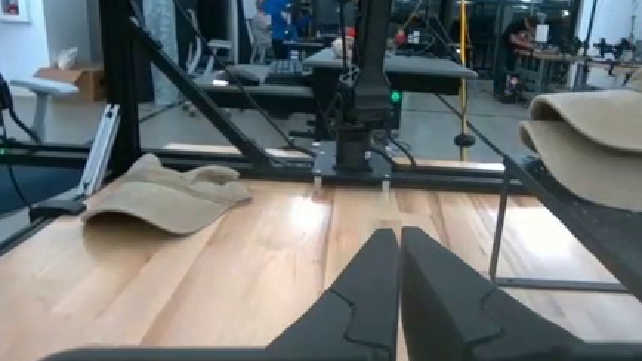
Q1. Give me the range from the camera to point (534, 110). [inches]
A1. Approx. 15.1 inches

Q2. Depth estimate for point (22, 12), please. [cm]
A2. Approx. 487.4 centimetres

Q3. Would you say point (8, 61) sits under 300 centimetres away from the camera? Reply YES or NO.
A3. NO

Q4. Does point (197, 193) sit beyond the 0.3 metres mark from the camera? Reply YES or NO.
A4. YES

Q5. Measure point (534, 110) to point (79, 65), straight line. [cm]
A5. Approx. 589.0 centimetres

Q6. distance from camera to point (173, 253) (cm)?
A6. Approx. 53.6 centimetres

